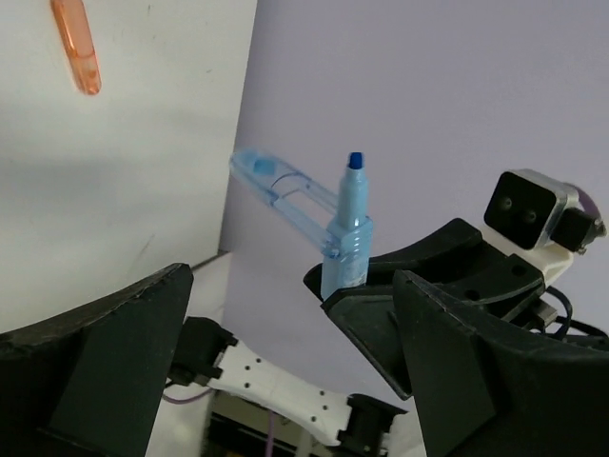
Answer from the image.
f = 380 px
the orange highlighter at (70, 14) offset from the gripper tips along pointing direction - 0.271 meters
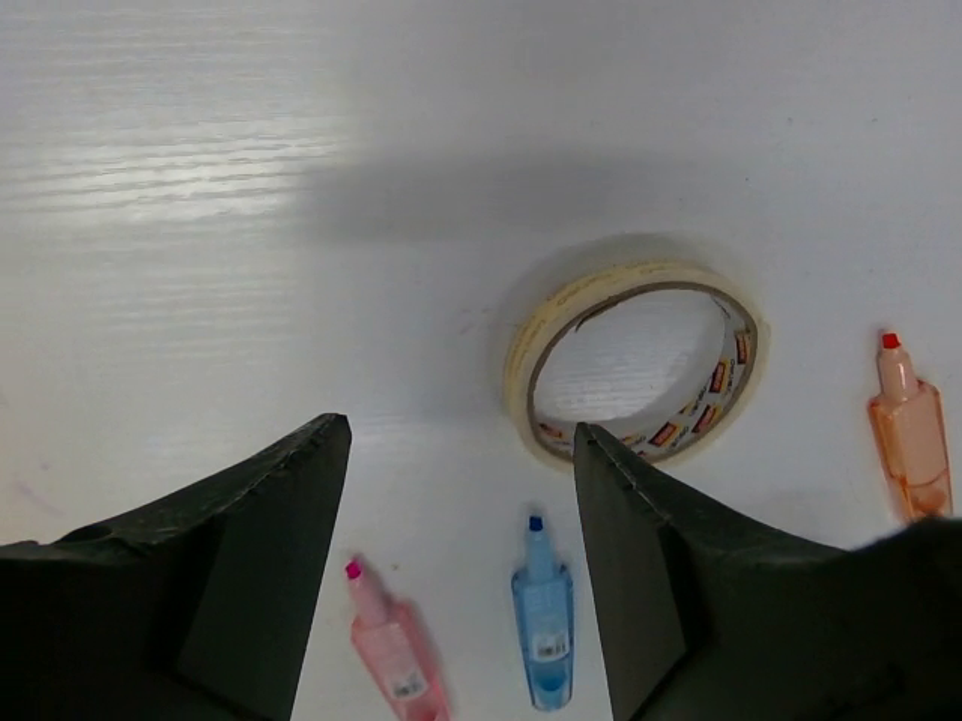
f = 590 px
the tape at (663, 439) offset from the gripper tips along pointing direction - 0.048 meters
